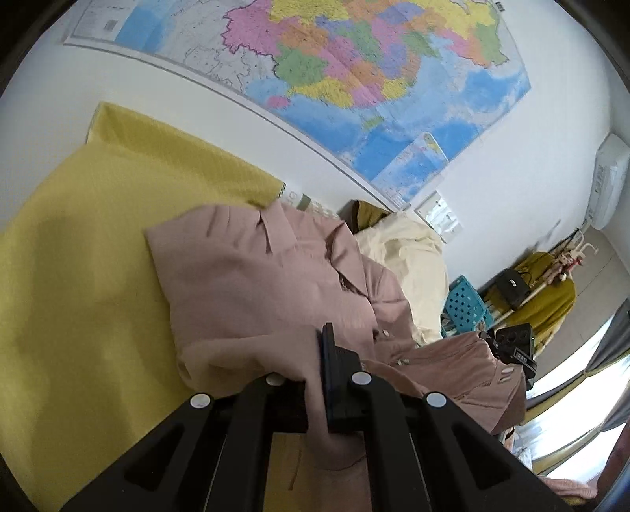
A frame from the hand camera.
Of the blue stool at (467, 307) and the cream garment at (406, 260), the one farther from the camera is the blue stool.
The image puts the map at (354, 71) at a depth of 321 millimeters.
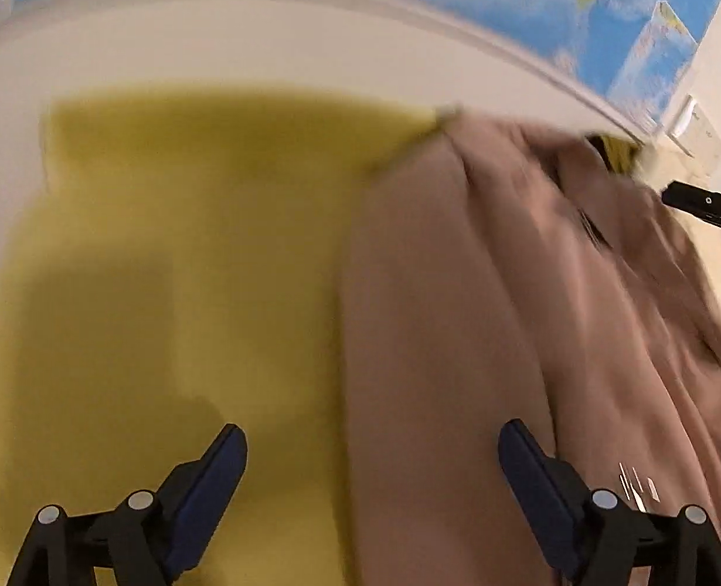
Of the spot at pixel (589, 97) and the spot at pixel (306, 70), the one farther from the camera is the spot at pixel (589, 97).
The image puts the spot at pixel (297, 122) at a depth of 270 millimeters.
